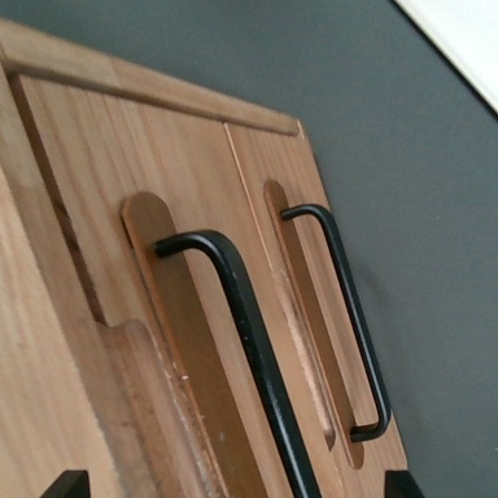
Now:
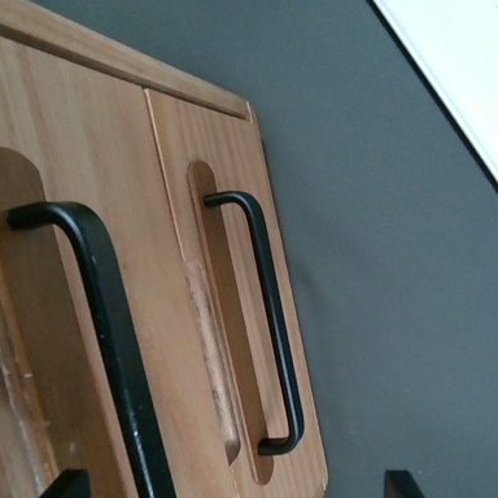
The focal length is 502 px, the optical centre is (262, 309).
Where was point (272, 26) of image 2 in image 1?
[314, 48]
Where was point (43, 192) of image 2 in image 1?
[173, 224]
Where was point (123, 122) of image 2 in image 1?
[214, 155]
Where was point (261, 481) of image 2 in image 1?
[356, 466]
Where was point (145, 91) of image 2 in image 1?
[225, 125]
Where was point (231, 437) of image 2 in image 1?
[325, 427]
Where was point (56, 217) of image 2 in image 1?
[197, 243]
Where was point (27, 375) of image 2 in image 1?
[184, 377]
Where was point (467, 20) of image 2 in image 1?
out of view
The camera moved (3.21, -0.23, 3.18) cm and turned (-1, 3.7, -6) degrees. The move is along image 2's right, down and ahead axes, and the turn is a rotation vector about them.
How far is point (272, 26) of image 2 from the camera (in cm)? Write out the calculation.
Match in image 1: (314, 48)
Lens distortion: small
Without the rotation = (314, 48) rotated by (1, -3.7, 6) degrees = (309, 44)
Parallax in x = 309 - 272 = 37 px
Pixels from centre = 309 - 262 = 47 px
Depth = (focal length · move right - pixels from centre · move ahead) / parallax = (502 · 3.21 - 47 · 3.18) / 37 = (1611.42 - 149.46) / 37 = 1461.96 / 37 = 39.5 cm
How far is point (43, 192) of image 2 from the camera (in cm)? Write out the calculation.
Match in image 1: (173, 224)
Lens distortion: small
Without the rotation = (173, 224) rotated by (1, -3.7, 6) degrees = (149, 203)
Parallax in x = 149 - 43 = 106 px
Pixels from centre = 149 - 262 = -113 px
Depth = (focal length · move right - pixels from centre · move ahead) / parallax = (502 · 3.21 - (-113) · 3.18) / 106 = (1611.42 - (-359.34)) / 106 = 1970.76 / 106 = 18.6 cm
